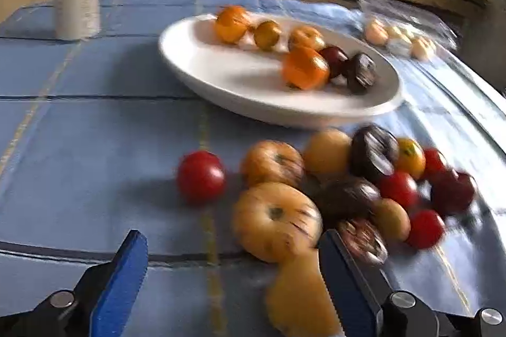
Q: With +z pointing forward from the camera, does the yellow fruit at pixel column 298, row 304 have the greater z coordinate compared with the large orange mandarin at pixel column 304, row 65?
[A] yes
[B] no
A: [B] no
Q: To pass between the yellow fruit at pixel column 298, row 304 and the red tomato at pixel column 201, row 177 without going around either, which side of the red tomato at pixel column 201, row 177 should the fingers skim past, left or right?
[A] left
[B] right
A: [B] right
Q: Sweeping the red tomato at pixel column 201, row 177 farther from the large orange mandarin at pixel column 304, row 65: fingers go on which side of the red tomato at pixel column 201, row 177, left or right, in the camera view?
[A] right
[B] left
A: [A] right
Q: If the gripper ignored the item closer to the image's bottom edge, which of the large orange mandarin at pixel column 304, row 65 or the red tomato at pixel column 201, row 177 would it pick?
[A] the red tomato
[B] the large orange mandarin
A: [B] the large orange mandarin
